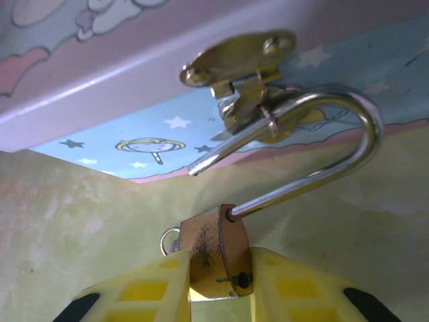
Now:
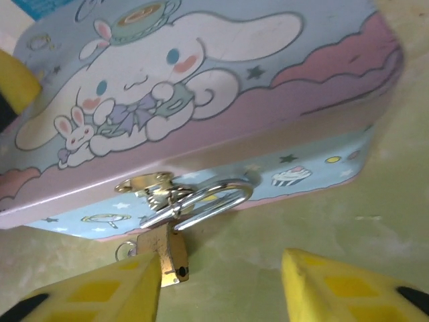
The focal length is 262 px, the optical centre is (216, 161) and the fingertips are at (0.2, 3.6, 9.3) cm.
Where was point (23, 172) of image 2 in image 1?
[23, 56]
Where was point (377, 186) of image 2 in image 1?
out of view
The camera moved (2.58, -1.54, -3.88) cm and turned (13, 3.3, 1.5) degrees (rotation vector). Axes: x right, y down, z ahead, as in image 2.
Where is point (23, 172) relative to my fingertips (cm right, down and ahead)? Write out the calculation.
Match in image 1: (23, 56)
Lens distortion: small
With the camera's turn undone = (23, 56) rotated by (-13, -3.3, -1.5) degrees = (10, 122)
Shift in y = 122 - 172 = -50 px
Pixels from centre = 122 - 161 = -39 px
Depth = (focal length · move down - pixels from centre · move ahead) / shift = (262 · (-1.54) - (-39) · (-3.88)) / (-50) = (-403.48 - 151.32) / (-50) = -554.8 / (-50) = 11.1 cm
Right of the camera = (x - centre x) · depth / focal length = (23 - 216) · 11.1 / 262 = -8.2 cm
Down from the camera = (y - centre y) · depth / focal length = (172 - 161) · 11.1 / 262 = 0.5 cm
Offset = (right, down, depth) - fingertips = (-8.2, 0.5, 11.1) - (0.2, 3.6, 9.3) = (-8.4, -3.1, 1.8) cm
Would closing now pinch that exact spot? no
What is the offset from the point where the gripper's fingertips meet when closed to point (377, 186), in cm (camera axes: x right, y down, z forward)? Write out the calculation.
Match in image 1: out of view, so can't triangulate
Estimated depth ≈ 12.4 cm
Right of the camera = (x - centre x) · depth / focal length = (377 - 216) · 12.4 / 262 = 7.6 cm
Down from the camera = (y - centre y) · depth / focal length = (186 - 161) · 12.4 / 262 = 1.2 cm
Offset = (right, down, depth) - fingertips = (7.6, 1.2, 12.4) - (0.2, 3.6, 9.3) = (7.4, -2.4, 3.1) cm
Would closing now pinch that exact spot? no
